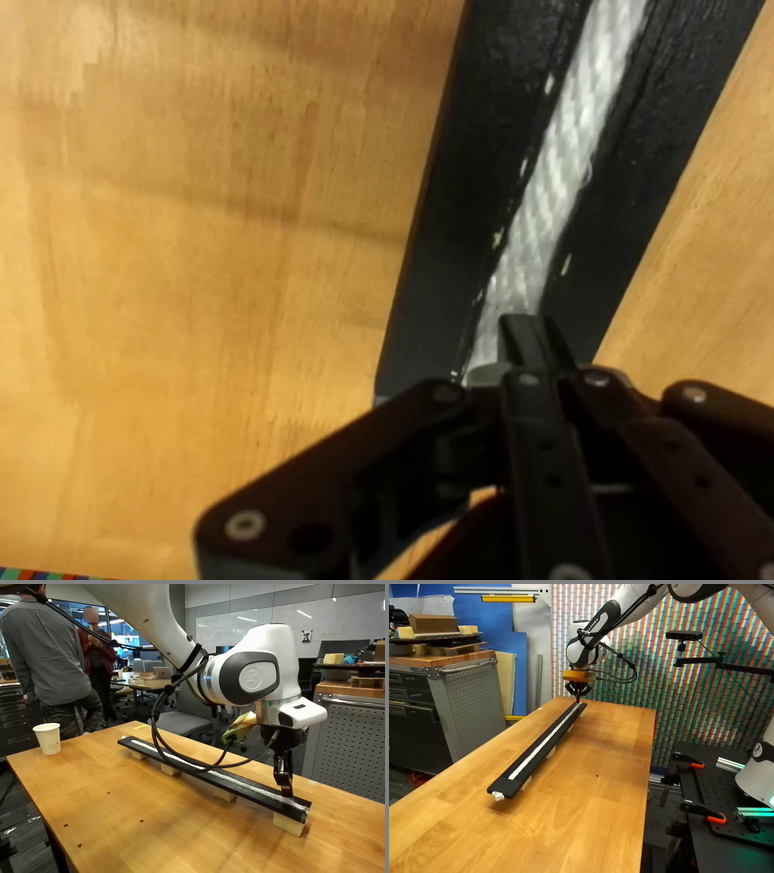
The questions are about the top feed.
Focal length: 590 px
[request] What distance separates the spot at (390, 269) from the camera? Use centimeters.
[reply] 24.0 cm
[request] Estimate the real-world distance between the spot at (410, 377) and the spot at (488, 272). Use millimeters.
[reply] 46 mm
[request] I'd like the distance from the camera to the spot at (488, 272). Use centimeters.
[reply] 17.1 cm
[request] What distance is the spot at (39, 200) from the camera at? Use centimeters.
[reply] 22.6 cm
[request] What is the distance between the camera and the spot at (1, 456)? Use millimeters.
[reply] 297 mm
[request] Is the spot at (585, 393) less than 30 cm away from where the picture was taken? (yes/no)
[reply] yes
